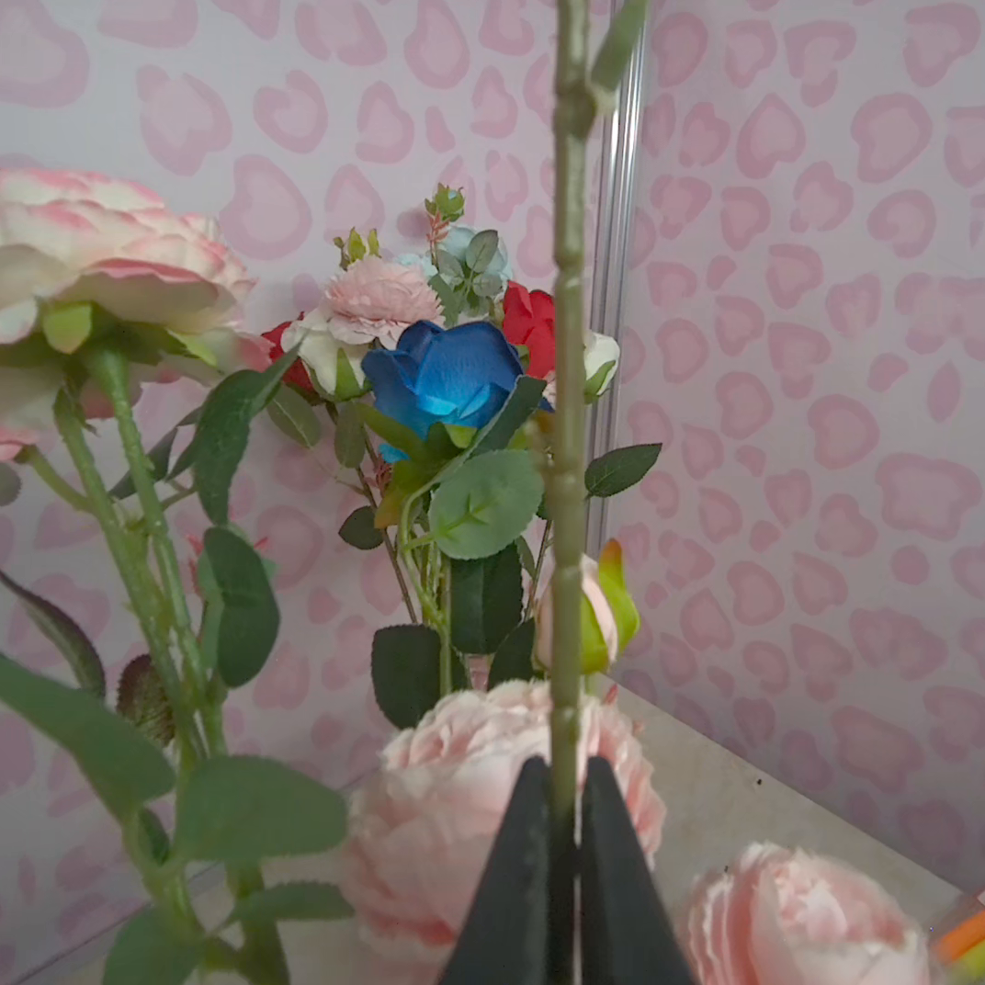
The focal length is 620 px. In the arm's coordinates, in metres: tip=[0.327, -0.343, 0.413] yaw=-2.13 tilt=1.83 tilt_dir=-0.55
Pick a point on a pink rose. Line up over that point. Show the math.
Pink rose: at (789, 923)
Where the gripper would land: (556, 796)
Error right in the image ≈ 0.060 m
Error up in the image ≈ 0.039 m (measured in the arm's xy plane; from this camera angle, the point appears below the landing spot)
Image right, in the arm's axes = (cos(yaw), sin(yaw)) = (cos(-2.13), sin(-2.13)) = (-0.531, -0.848)
Image up, in the arm's axes = (-sin(yaw), cos(yaw)) = (0.848, -0.531)
Move = error right * image right + error up * image up = 0.060 * (-0.531, -0.848) + 0.039 * (0.848, -0.531) = (0.001, -0.072) m
New position = tip + move = (0.327, -0.343) + (0.001, -0.072) = (0.328, -0.415) m
Length of the move = sqrt(0.001^2 + (-0.072)^2) = 0.072 m
Lined up before the move (within 0.02 m)? 0.072 >= 0.02, so no
